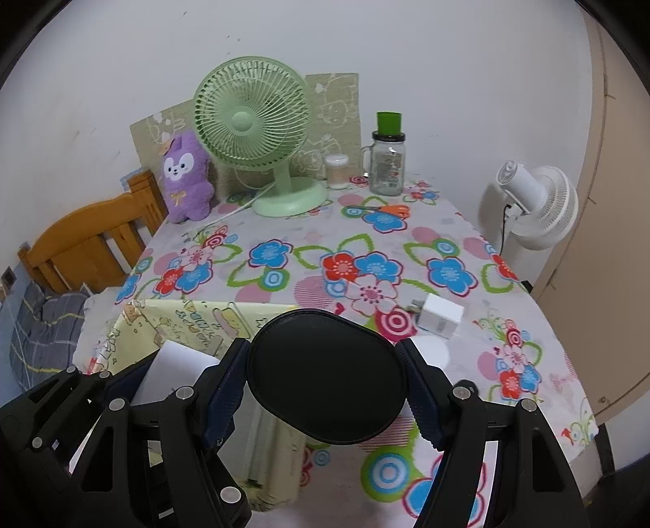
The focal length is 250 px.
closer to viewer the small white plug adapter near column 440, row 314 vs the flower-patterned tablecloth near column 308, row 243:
The small white plug adapter.
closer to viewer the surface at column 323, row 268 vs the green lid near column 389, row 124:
The surface at column 323, row 268.
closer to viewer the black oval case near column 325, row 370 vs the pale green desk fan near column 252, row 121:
The black oval case.
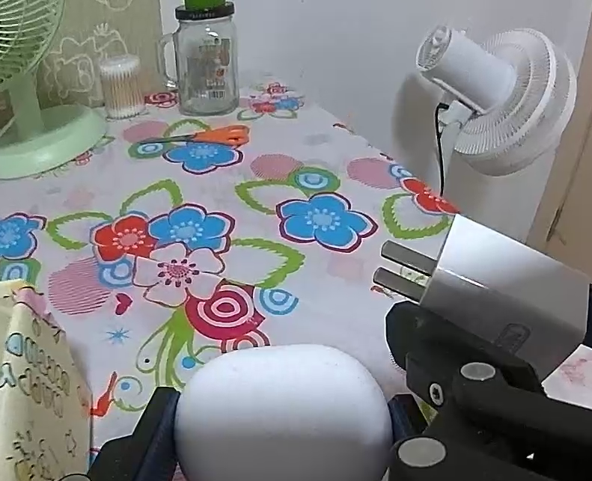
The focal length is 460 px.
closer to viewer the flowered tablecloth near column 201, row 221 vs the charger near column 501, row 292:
The charger.
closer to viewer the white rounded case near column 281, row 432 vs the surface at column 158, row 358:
The white rounded case near column 281, row 432.
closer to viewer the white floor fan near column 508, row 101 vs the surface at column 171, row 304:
The surface at column 171, row 304.
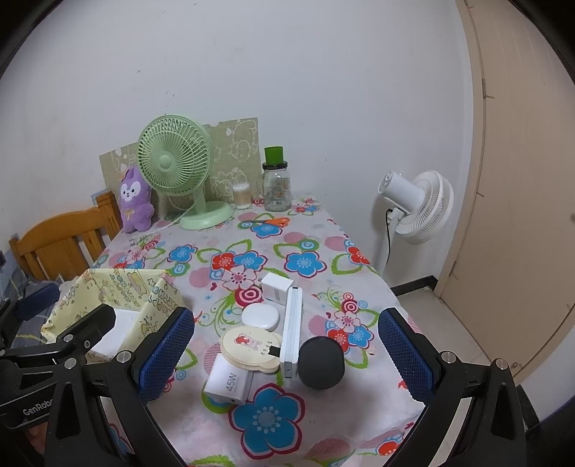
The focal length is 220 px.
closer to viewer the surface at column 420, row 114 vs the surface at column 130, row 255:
The surface at column 130, row 255.
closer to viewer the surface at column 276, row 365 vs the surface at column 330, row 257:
The surface at column 276, row 365.
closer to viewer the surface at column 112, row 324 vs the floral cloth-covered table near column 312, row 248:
The surface at column 112, row 324.
